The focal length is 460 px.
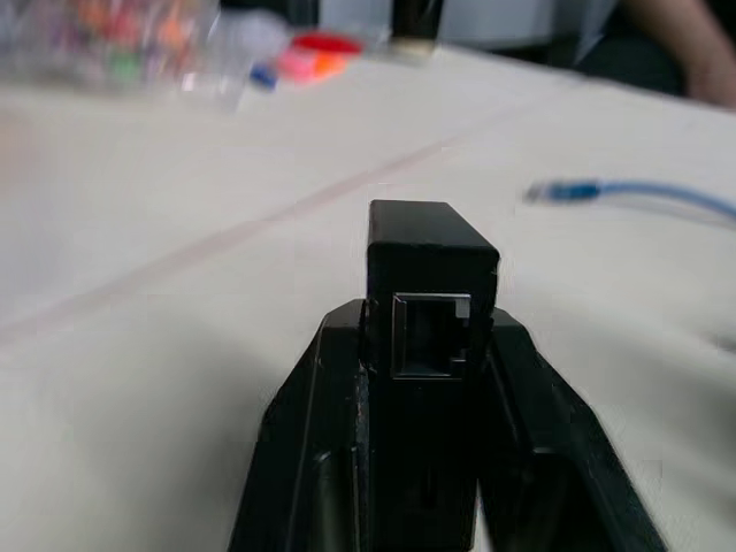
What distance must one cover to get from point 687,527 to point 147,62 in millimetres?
404

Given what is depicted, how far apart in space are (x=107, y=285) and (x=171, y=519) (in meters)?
0.100

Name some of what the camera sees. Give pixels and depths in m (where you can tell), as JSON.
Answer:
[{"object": "cable plug", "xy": [569, 190]}, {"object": "small black box", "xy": [432, 247], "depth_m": 0.070}]

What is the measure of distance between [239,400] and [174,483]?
28mm

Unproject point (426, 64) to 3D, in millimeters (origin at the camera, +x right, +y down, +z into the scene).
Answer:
(68, -254, 533)

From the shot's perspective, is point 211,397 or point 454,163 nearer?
point 211,397

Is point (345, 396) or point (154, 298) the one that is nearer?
point (345, 396)

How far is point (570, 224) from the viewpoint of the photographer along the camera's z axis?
9.38 inches

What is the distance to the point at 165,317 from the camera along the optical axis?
155 millimetres

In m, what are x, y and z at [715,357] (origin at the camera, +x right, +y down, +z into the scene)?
(0.126, 0.029, 0.161)

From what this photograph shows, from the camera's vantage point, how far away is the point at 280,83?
409 millimetres

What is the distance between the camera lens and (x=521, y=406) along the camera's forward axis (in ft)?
0.206

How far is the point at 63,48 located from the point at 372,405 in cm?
38.1

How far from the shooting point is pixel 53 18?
313 millimetres

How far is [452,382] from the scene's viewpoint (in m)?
0.071

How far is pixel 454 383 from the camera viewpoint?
7.1 cm

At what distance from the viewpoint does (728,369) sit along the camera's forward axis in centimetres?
15.6

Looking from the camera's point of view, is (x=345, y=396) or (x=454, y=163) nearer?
(x=345, y=396)
